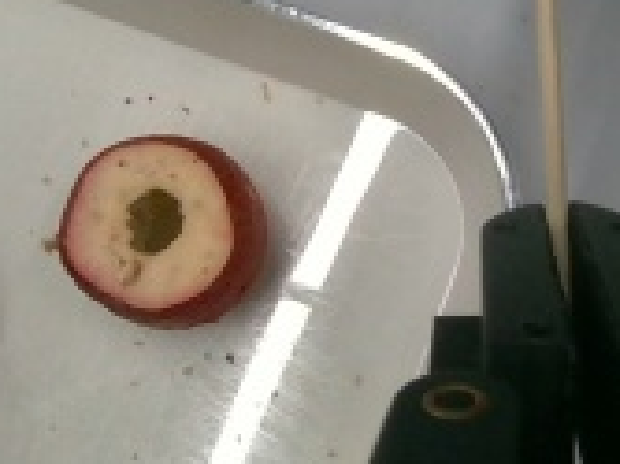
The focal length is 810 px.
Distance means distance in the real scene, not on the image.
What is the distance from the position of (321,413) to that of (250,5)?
2.71 inches

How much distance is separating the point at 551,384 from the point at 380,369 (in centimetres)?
6.8

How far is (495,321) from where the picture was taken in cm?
7.6

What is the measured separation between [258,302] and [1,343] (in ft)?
0.147

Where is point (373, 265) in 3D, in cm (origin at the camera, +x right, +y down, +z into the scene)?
(1.2, 0.6, 14.1)

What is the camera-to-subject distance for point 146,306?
0.127 m

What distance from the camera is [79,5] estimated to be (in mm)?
157

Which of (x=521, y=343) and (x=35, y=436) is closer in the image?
(x=521, y=343)

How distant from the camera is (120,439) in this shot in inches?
5.71

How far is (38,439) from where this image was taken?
0.485 ft

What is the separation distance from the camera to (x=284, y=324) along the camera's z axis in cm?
14.3

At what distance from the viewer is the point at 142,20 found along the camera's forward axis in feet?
0.501

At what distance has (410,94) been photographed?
135 millimetres

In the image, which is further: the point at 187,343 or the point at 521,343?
the point at 187,343

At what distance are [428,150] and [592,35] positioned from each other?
0.124 ft

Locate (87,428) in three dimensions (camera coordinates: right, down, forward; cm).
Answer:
(-3.7, 3.3, 14.7)

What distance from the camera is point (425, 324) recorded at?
0.138 metres

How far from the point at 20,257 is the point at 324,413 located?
6.0cm

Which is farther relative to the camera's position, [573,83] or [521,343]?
[573,83]

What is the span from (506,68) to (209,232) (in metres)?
0.061

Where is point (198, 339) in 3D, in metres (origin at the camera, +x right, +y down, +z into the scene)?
(-0.018, 0.019, 0.145)
